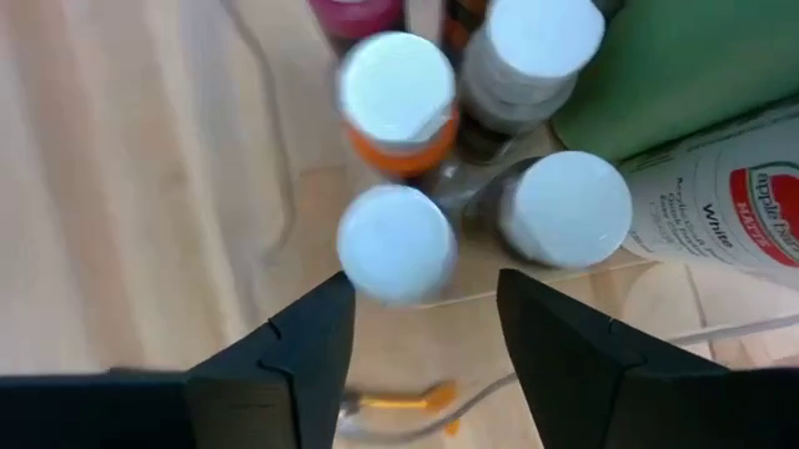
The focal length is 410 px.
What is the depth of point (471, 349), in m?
0.194
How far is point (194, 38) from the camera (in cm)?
20.8
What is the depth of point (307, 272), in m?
0.200
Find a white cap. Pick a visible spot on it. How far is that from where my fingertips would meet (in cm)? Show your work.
Where the fingertips would meet: pixel (436, 290), depth ~ 10.9 cm
White cap: pixel (567, 207), depth ~ 9.1 cm
Ahead = object depth - fingertip depth = 9.1 - 10.9 = -1.8 cm
Right of the fingertips ~ 2.8 cm
Down from the fingertips ~ -2.2 cm
Straight-line distance = sqrt(ahead**2 + right**2 + down**2) = sqrt((-1.8)**2 + 2.8**2 + (-2.2)**2) = 4.0 cm
